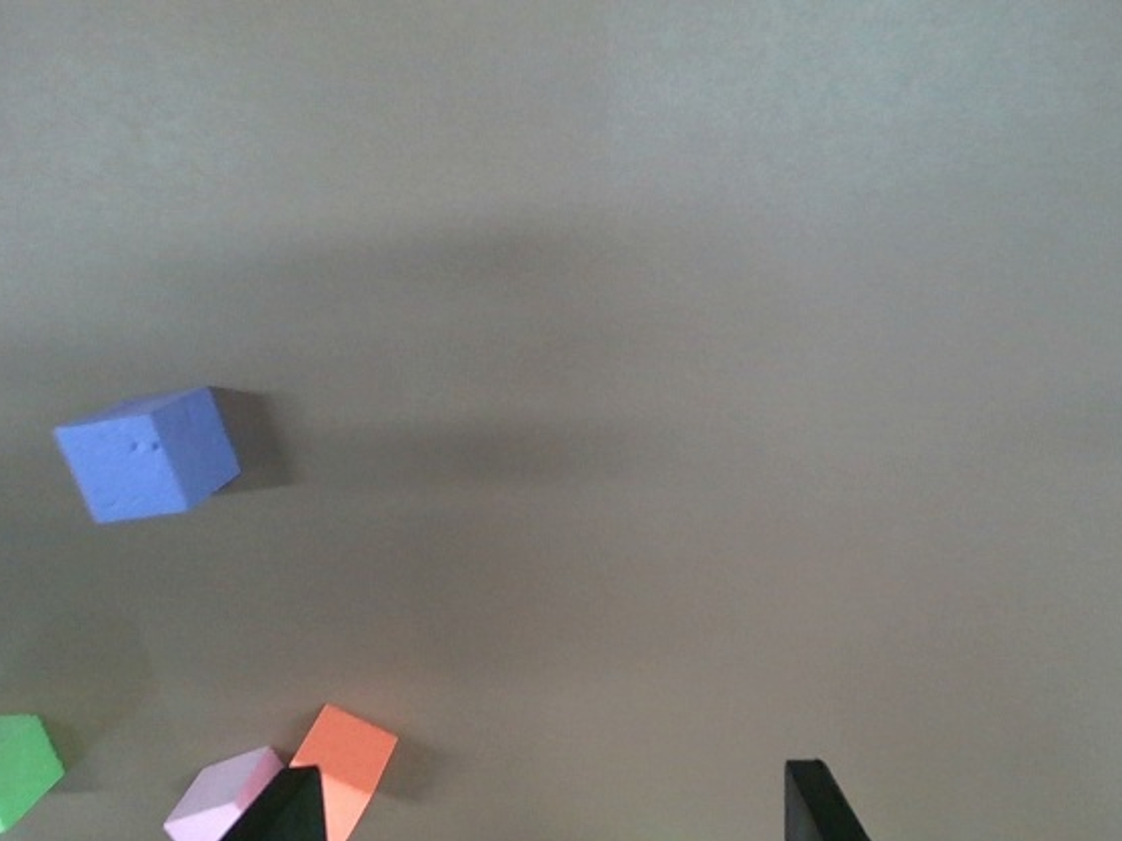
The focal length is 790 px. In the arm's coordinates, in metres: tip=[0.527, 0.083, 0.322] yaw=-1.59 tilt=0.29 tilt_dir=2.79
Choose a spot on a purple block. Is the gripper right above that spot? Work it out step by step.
Purple block: at (148, 455)
Going straight down, the gripper lands at: (637, 377)
Gap right in the picture ≈ -0.274 m
Gap up in the picture ≈ -0.030 m
Picture right, in the arm's axes = (cos(yaw), sin(yaw)) = (cos(-1.59), sin(-1.59)) = (-0.019, -1.000)
Picture up, in the arm's axes = (-sin(yaw), cos(yaw)) = (1.000, -0.019)
Move = gap right × picture right + gap up × picture up = -0.274 × (-0.019, -1.000) + (-0.030) × (1.000, -0.019) = (-0.025, 0.275) m
Goal = tip + move = (0.527, 0.083) + (-0.025, 0.275) = (0.502, 0.358) m
Length of the move = √((-0.025)² + 0.275²) = 0.276 m
Lined up (within 0.02 m)? 0.276 ≥ 0.02, so no
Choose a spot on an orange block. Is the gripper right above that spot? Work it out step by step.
Orange block: at (346, 746)
Going straight down, the gripper lands at: (637, 377)
Gap right in the picture ≈ -0.207 m
Gap up in the picture ≈ -0.264 m
Picture right, in the arm's axes = (cos(yaw), sin(yaw)) = (cos(-1.59), sin(-1.59)) = (-0.019, -1.000)
Picture up, in the arm's axes = (-sin(yaw), cos(yaw)) = (1.000, -0.019)
Move = gap right × picture right + gap up × picture up = -0.207 × (-0.019, -1.000) + (-0.264) × (1.000, -0.019) = (-0.260, 0.212) m
Goal = tip + move = (0.527, 0.083) + (-0.260, 0.212) = (0.267, 0.295) m
Length of the move = √((-0.260)² + 0.212²) = 0.335 m
Lined up (within 0.02 m)? 0.335 ≥ 0.02, so no
